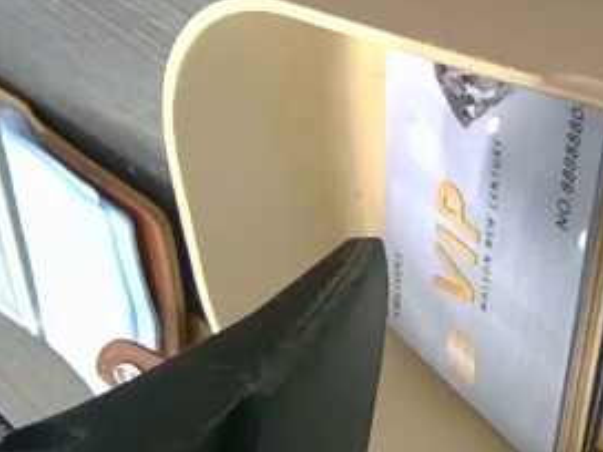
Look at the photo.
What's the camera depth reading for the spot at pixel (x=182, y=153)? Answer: 177 millimeters
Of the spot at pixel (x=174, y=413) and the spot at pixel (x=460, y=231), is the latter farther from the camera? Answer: Yes
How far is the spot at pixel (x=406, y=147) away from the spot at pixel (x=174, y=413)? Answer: 102 millimeters
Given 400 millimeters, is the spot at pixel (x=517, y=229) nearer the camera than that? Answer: Yes
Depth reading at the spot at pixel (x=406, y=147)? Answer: 179 millimeters
